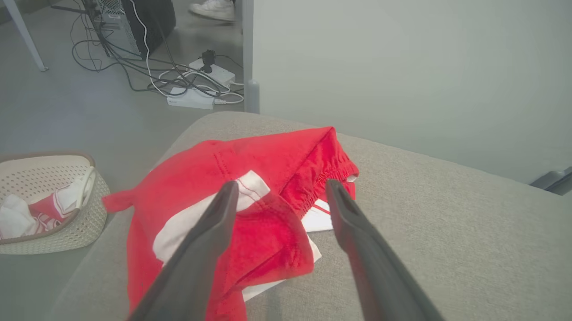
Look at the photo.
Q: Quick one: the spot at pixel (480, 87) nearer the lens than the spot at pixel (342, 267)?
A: No
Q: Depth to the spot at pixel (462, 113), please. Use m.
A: 0.563 meters
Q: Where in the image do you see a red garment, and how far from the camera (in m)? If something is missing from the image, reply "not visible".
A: (277, 152), 0.227 meters
